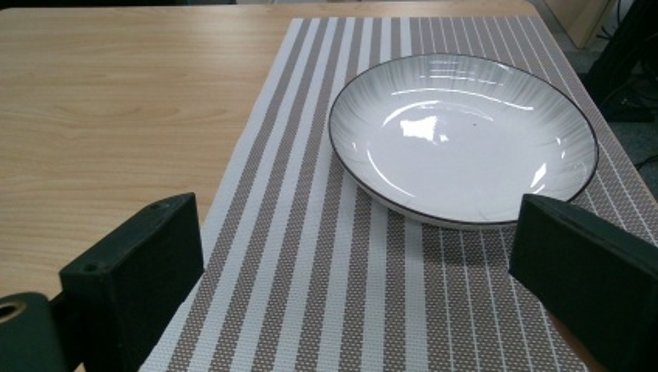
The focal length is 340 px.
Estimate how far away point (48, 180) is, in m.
0.28
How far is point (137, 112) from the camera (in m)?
0.33
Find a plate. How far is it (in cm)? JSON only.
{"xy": [463, 138], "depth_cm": 26.7}
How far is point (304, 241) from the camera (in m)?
0.22
